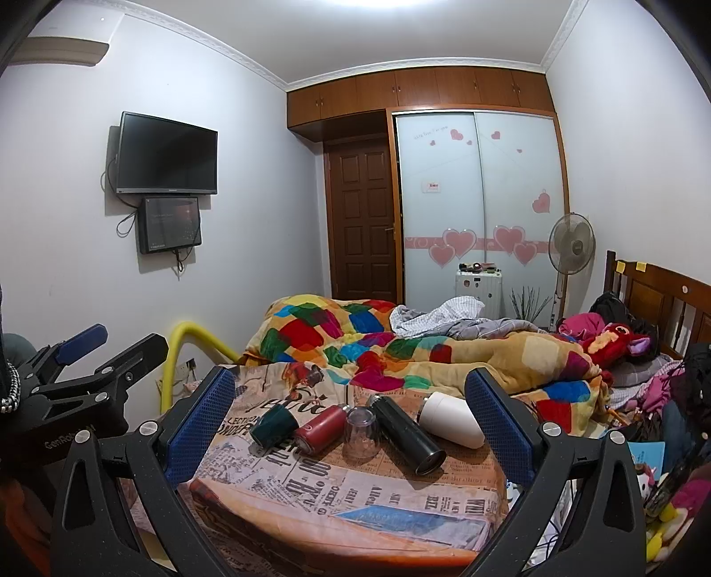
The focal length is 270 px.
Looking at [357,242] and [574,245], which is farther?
[357,242]

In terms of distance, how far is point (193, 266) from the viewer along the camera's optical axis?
1.492 meters

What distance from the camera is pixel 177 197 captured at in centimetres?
124.5

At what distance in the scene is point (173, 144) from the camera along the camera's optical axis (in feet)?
3.740

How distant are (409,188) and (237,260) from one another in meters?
1.512

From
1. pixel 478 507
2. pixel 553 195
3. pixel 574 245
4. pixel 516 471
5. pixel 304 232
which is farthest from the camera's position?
pixel 304 232

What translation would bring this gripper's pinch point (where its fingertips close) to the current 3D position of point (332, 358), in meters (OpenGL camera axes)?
(-0.056, -0.207, -0.889)

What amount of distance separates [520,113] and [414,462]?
2611 millimetres

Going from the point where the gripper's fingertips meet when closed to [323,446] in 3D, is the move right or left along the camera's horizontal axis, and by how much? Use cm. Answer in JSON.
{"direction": "left", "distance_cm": 4.5}

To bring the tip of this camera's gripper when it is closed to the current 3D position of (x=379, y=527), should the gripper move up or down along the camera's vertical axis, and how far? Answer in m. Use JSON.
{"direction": "down", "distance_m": 0.313}

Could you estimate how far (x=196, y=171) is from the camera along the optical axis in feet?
4.402

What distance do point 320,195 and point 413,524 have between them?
3.185 metres

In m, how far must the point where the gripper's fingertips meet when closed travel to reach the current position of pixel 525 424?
0.084

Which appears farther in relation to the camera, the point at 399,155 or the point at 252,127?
the point at 399,155

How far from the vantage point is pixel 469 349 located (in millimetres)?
857

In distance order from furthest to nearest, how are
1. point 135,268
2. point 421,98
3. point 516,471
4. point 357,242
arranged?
1. point 357,242
2. point 421,98
3. point 135,268
4. point 516,471

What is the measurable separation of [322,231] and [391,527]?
10.164 feet

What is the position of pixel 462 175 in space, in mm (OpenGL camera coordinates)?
(959, 987, -1990)

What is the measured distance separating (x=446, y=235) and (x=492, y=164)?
0.755 m

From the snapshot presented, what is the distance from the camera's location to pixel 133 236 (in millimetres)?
1065

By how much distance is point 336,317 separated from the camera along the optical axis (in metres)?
1.239

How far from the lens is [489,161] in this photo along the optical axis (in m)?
1.868

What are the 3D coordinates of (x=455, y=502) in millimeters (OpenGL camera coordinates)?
(172, -331, -317)

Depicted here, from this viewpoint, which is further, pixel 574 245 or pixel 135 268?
pixel 574 245

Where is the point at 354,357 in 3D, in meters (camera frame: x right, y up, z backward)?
(0.031, -0.244, -1.038)

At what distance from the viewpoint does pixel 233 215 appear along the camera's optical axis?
180.9 centimetres

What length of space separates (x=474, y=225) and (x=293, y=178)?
5.789 ft
